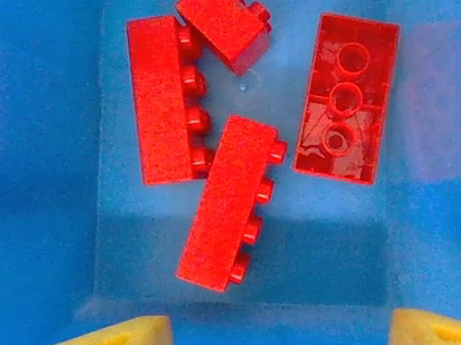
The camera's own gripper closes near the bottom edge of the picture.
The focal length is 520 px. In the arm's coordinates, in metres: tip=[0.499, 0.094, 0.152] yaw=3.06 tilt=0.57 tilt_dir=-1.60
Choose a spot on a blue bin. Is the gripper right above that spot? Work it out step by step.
Blue bin: pixel (12, 235)
Where the gripper would land: (290, 262)
Error right in the image ≈ -0.085 m
Error up in the image ≈ 0.017 m
Image right, in the arm's axes = (cos(yaw), sin(yaw)) = (cos(3.06), sin(3.06)) = (-0.997, 0.082)
Image up, in the arm's axes = (-sin(yaw), cos(yaw)) = (-0.082, -0.997)
Move = error right * image right + error up * image up = -0.085 * (-0.997, 0.082) + 0.017 * (-0.082, -0.997) = (0.083, -0.024) m
Target = tip + move = (0.499, 0.094) + (0.083, -0.024) = (0.582, 0.070) m
Length of the move = sqrt(0.083^2 + (-0.024)^2) = 0.086 m
Lined up (within 0.02 m)? 0.086 >= 0.02, so no
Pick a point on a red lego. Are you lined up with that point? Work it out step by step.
Red lego: pixel (340, 142)
Where the gripper would land: (290, 262)
Error right in the image ≈ 0.021 m
Error up in the image ≈ 0.049 m
Image right, in the arm's axes = (cos(yaw), sin(yaw)) = (cos(3.06), sin(3.06)) = (-0.997, 0.082)
Image up, in the arm's axes = (-sin(yaw), cos(yaw)) = (-0.082, -0.997)
Move = error right * image right + error up * image up = 0.021 * (-0.997, 0.082) + 0.049 * (-0.082, -0.997) = (-0.025, -0.047) m
Target = tip + move = (0.499, 0.094) + (-0.025, -0.047) = (0.474, 0.047) m
Length of the move = sqrt((-0.025)^2 + (-0.047)^2) = 0.053 m
Lined up (within 0.02 m)? 0.053 >= 0.02, so no
